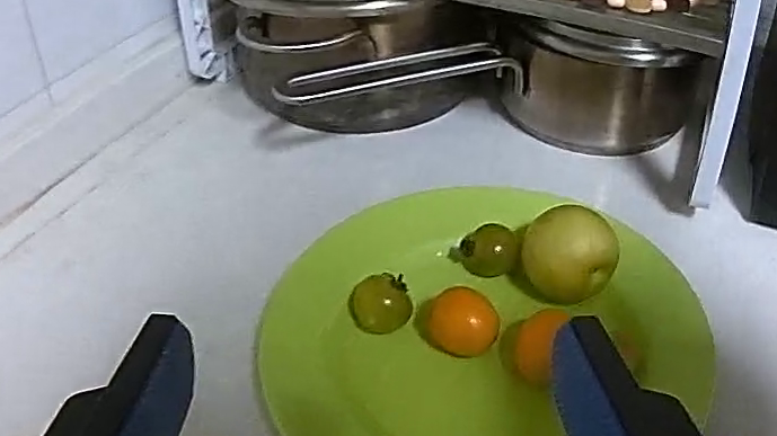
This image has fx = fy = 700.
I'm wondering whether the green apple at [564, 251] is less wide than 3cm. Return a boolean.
false
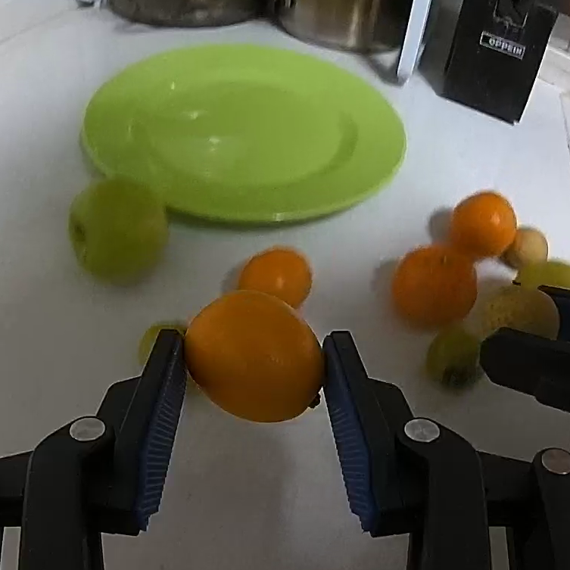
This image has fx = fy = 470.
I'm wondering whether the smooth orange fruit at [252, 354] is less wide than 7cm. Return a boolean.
true
